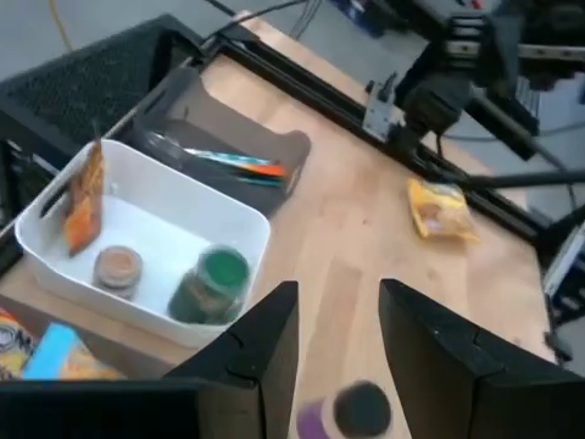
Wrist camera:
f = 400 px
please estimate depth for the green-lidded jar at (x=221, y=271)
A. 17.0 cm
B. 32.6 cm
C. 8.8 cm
B. 32.6 cm
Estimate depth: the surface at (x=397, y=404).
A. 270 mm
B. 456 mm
B. 456 mm
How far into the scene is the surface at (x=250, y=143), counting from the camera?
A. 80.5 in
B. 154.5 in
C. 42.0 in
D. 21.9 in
D. 21.9 in
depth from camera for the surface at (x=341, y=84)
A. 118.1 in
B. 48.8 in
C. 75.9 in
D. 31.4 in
D. 31.4 in
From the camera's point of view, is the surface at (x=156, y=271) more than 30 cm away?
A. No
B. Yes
B. Yes
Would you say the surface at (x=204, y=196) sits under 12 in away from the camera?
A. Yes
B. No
B. No
